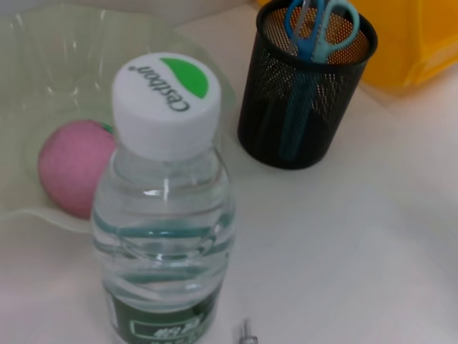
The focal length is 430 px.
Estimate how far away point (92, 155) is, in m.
0.265
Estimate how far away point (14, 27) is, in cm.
33.5
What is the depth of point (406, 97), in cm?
42.7
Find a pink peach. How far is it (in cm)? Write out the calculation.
Location: (71, 176)
Opposite edges: (57, 204), (87, 119)
Apparent size = √((87 - 57)² + (204 - 119)²) = 90 px
Actual size ≈ 5.7 cm
Depth = focal length × actual size / apparent size = 430 × 5.7 / 90 = 27.2 cm
